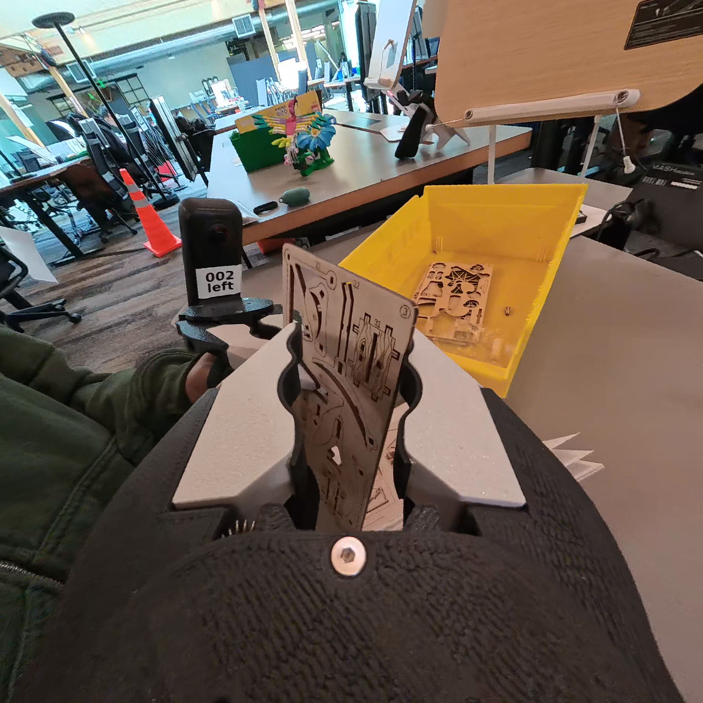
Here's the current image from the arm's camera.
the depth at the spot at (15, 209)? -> Approx. 420.0 centimetres
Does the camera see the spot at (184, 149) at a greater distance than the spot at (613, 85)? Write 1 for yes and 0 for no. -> 1
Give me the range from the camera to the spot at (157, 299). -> Approx. 222.1 centimetres
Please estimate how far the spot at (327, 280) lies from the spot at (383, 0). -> Approx. 115.6 centimetres
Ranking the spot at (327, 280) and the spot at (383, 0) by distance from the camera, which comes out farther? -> The spot at (383, 0)
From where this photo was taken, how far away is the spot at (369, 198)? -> Approx. 62.0 centimetres
